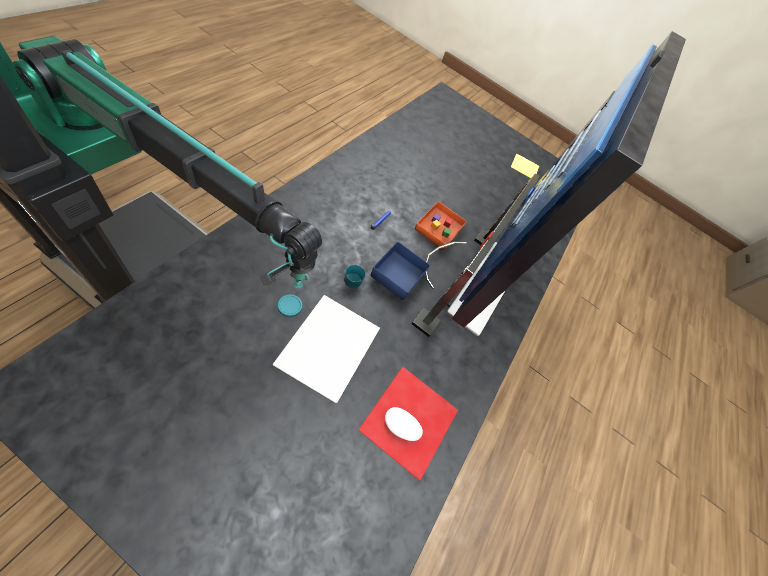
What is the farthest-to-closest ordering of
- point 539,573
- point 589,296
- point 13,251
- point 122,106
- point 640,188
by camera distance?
1. point 640,188
2. point 589,296
3. point 13,251
4. point 539,573
5. point 122,106

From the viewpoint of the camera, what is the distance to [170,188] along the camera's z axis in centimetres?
201.8

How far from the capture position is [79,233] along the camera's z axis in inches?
40.75

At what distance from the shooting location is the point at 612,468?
1.86 meters

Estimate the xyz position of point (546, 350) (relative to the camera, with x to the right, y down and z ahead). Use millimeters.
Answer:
(984, 378, 2134)

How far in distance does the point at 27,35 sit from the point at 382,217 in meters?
2.92

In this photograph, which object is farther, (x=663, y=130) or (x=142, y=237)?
(x=663, y=130)

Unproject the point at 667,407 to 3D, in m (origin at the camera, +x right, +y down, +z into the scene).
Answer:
(1.734, 0.731, 2.156)

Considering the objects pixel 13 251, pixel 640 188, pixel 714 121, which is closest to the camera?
pixel 13 251

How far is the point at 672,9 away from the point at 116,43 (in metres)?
4.03

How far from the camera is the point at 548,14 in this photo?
9.805ft

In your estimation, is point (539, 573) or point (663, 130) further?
point (663, 130)

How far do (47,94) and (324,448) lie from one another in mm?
1176

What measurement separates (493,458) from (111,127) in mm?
1929

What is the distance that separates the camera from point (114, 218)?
1.56m

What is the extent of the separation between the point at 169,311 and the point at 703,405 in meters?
2.99

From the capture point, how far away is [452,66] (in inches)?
142.61

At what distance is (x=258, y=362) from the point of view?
0.94 meters

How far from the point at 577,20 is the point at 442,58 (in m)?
1.27

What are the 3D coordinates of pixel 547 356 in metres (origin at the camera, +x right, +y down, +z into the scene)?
(0.980, 0.411, 2.114)

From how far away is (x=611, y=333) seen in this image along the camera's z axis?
2346mm

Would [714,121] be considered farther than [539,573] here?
Yes

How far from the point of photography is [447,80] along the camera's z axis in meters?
3.50
